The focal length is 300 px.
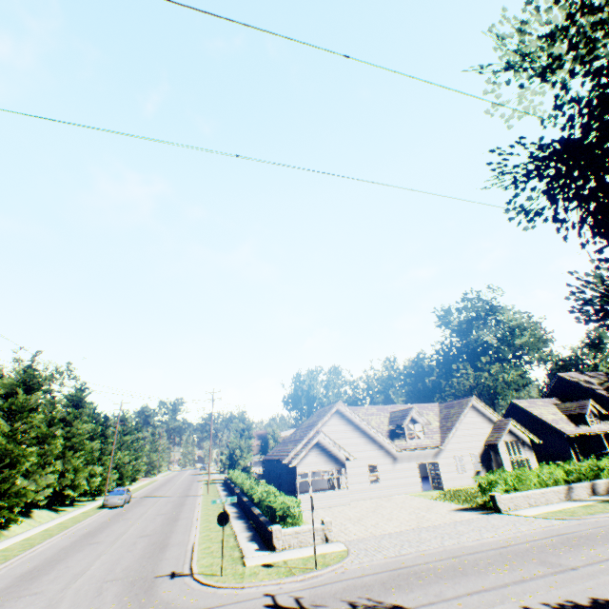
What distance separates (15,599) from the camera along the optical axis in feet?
36.1

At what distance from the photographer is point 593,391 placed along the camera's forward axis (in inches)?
1561

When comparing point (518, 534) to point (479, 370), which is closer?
point (518, 534)

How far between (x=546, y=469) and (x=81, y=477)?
137ft

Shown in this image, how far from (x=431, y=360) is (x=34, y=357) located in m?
80.1

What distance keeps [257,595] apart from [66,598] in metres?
7.00

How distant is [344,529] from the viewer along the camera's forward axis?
16609mm

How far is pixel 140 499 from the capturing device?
36.8 metres

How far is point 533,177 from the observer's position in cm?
645

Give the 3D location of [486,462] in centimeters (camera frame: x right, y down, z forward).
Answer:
(1760, 1530, 2941)

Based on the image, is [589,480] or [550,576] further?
[589,480]

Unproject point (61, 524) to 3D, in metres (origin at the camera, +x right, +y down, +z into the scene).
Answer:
(-19.01, 17.23, 23.81)

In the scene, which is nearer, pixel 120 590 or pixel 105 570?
pixel 120 590

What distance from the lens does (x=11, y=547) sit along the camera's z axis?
18.0 meters

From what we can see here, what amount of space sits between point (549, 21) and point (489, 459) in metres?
33.9

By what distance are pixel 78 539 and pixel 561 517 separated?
2784 cm

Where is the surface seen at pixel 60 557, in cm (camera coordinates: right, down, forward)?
(-1257, 1301, 1568)

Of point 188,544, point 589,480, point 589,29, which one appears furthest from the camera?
point 589,480

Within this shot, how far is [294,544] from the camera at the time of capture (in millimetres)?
13969

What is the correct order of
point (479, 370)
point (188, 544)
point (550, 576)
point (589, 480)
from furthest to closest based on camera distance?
point (479, 370)
point (589, 480)
point (188, 544)
point (550, 576)

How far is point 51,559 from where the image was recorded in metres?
15.5

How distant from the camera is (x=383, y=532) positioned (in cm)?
1553

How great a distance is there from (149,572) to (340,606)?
869 cm
